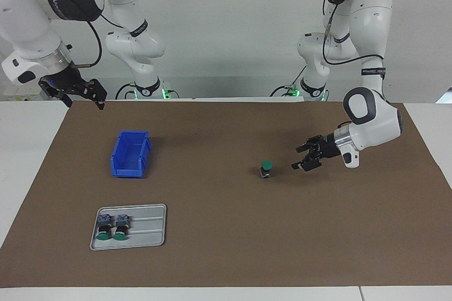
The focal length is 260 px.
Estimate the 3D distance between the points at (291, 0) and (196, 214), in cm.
130.7
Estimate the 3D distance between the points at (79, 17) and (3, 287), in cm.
80.0
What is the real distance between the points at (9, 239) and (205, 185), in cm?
66.3
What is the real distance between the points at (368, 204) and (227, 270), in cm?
55.6
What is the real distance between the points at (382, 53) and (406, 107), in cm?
60.4
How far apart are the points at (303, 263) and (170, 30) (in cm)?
146.6
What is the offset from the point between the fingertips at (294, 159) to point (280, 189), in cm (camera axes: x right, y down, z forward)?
-4.0, 11.6, 4.9
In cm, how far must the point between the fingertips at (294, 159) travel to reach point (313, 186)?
15.1
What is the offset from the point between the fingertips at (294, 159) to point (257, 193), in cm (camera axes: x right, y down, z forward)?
-12.7, 12.8, 3.8
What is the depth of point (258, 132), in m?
1.138
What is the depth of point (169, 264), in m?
0.819
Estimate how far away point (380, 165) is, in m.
1.048
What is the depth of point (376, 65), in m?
0.812
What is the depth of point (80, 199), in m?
0.939
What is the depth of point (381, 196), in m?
0.967
